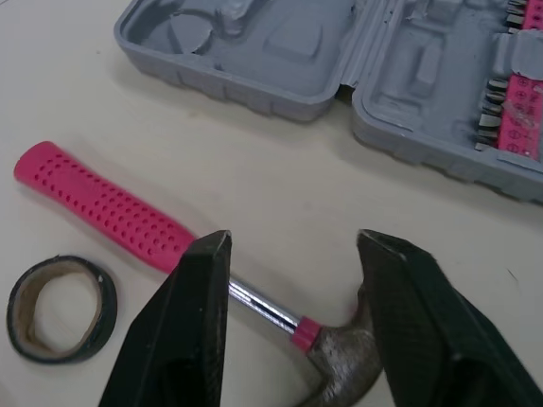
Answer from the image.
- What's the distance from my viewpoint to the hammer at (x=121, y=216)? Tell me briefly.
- I'd estimate 15.6 cm.
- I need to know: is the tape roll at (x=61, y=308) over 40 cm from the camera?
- No.
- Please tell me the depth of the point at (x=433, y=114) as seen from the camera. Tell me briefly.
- I'd say 19.3 cm.
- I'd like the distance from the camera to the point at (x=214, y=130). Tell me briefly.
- About 19.8 cm.
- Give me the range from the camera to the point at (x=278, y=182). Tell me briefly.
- Roughly 18.5 cm.
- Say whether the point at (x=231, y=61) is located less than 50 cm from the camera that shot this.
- Yes.
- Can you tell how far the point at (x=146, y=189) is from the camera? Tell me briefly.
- Depth: 18.3 cm.
